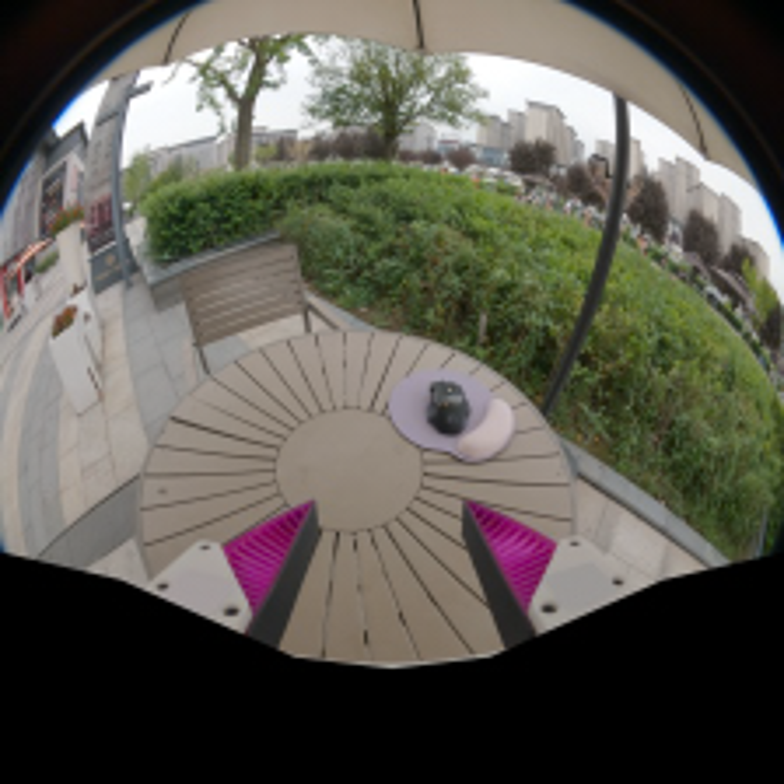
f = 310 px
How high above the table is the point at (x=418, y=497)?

It's 0 millimetres up.

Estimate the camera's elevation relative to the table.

The camera is at 433 millimetres.

